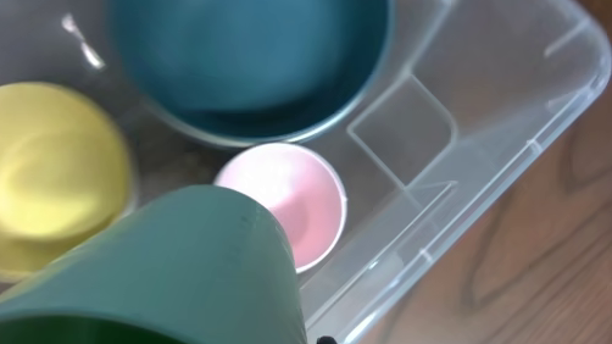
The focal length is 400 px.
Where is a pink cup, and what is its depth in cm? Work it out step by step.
Position in the image: (279, 173)
Edges: (249, 149), (336, 242)
Size in the image = √((336 - 249)² + (242 - 149)²) = 127 px
Physical size ≈ 7.1 cm
Distance = focal length · physical size / size in the image = 400 · 7.1 / 127 = 22.4 cm
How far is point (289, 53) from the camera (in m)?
0.294
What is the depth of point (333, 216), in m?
0.225
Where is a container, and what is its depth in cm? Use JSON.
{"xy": [463, 93], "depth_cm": 34.2}
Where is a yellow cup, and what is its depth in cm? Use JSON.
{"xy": [22, 179], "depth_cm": 26.1}
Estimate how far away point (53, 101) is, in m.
0.244
